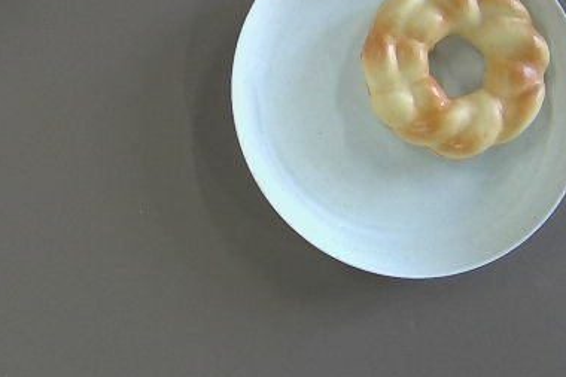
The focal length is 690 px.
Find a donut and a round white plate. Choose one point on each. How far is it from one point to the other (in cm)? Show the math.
Donut: pixel (472, 9), depth ≈ 37.9 cm
Round white plate: pixel (396, 210), depth ≈ 38.1 cm
Difference across the image ≈ 11.8 cm
Depth difference = 38.1 - 37.9 = 0.2 cm
Straight-line distance = sqrt(difference across the image^2 + depth difference^2) = sqrt(11.8^2 + 0.2^2) = 11.8 cm
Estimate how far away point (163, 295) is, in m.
0.373
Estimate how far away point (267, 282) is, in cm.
37.8
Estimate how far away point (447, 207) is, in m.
0.382
